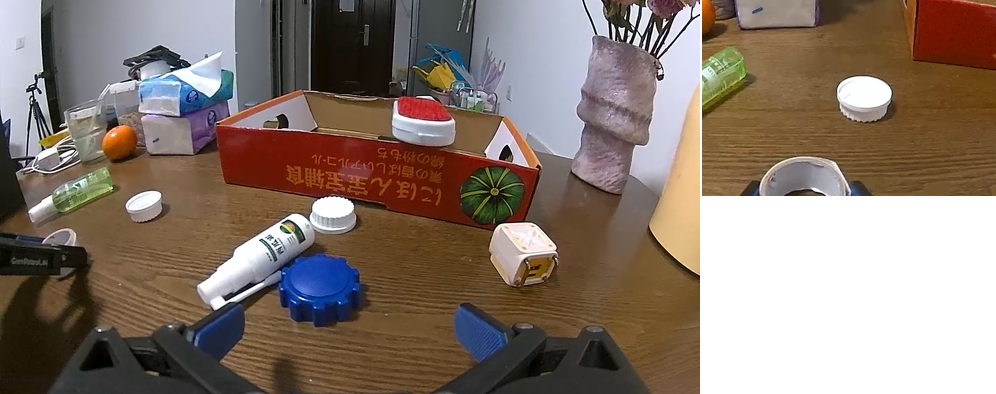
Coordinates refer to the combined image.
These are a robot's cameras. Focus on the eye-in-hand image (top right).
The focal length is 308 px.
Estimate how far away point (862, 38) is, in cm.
34.0
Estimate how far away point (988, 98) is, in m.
0.241
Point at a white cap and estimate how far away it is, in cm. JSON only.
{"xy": [864, 98], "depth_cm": 22.3}
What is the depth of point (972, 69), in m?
0.281
